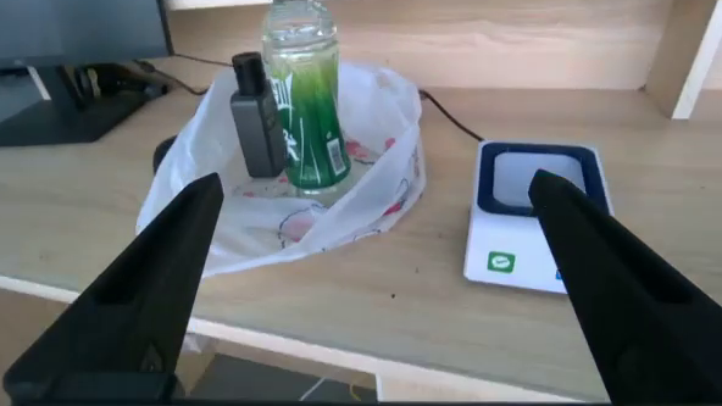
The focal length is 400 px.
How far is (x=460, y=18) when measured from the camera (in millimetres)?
574

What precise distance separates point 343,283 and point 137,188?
29.3cm

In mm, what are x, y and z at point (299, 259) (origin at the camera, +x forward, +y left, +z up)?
(330, 52, -47)

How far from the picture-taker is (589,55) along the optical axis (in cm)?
56.2

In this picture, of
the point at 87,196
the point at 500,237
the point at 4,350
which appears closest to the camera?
the point at 500,237

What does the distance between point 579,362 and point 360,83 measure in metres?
0.370

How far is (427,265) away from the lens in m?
0.321

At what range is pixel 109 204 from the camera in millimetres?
427

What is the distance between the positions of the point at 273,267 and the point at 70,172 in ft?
1.162

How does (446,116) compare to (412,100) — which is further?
(446,116)

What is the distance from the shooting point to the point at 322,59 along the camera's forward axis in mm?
298

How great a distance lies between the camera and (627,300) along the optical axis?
8.4 centimetres

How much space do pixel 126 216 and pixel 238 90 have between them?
177 mm

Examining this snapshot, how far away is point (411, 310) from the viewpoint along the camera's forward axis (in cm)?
28.8

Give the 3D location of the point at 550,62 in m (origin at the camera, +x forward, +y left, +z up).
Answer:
(0.579, -0.272, 0.202)

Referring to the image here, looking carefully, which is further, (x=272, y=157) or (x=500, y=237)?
(x=272, y=157)

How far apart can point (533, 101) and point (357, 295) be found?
406 mm

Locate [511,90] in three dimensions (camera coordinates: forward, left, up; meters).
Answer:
(0.585, -0.218, 0.163)

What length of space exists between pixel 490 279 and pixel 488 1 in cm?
44.3

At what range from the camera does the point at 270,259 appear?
12.67 inches

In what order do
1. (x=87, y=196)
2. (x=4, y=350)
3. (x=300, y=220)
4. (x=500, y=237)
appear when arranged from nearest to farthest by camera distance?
(x=500, y=237) → (x=300, y=220) → (x=87, y=196) → (x=4, y=350)

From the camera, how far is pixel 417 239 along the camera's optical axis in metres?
0.343
